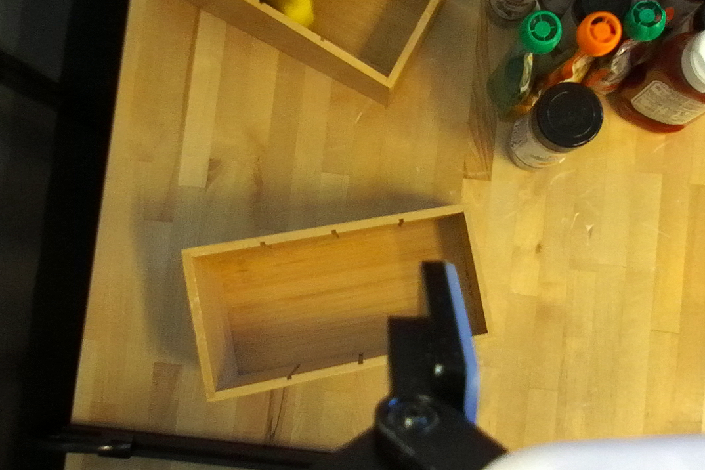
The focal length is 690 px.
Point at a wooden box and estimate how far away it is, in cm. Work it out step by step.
Position in the image: (297, 293)
Edge pixels: (193, 325), (477, 278)
Size in pixels = √((477 - 193)² + (325 - 278)²) = 288 px
Real size ≈ 26.4 cm
Distance from the camera = focal length · real size / size in pixels = 690 · 26.4 / 288 = 63.2 cm
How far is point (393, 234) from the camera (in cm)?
67.1
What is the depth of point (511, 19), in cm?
67.2
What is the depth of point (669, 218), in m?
0.682
